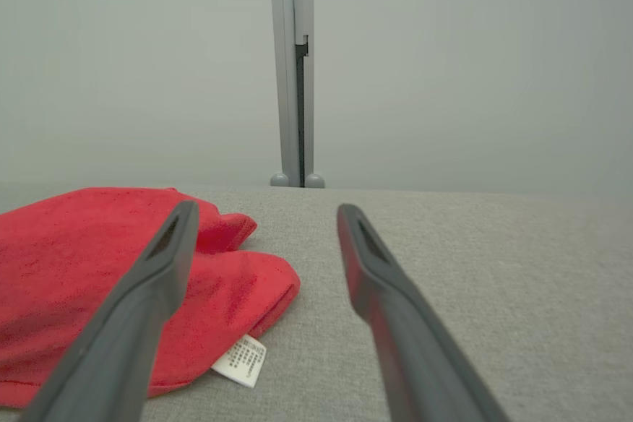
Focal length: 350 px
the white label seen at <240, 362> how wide 0.9 in
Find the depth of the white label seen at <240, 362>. 8.1 in
